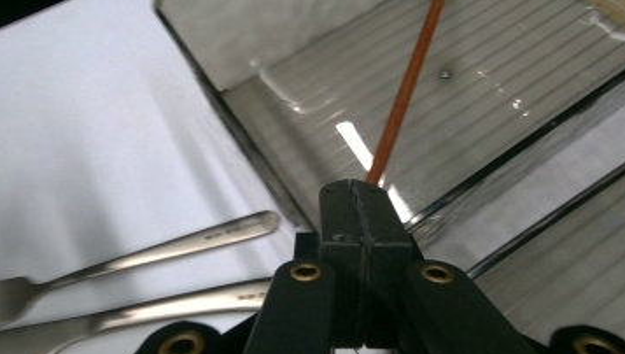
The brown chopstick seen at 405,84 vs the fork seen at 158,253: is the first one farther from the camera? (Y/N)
Y
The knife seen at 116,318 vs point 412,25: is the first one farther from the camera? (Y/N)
N
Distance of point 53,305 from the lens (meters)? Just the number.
0.193
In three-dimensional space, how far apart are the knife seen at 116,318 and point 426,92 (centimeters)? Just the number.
20.9
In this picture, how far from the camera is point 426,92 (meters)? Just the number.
0.229
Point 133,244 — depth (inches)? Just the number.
8.1
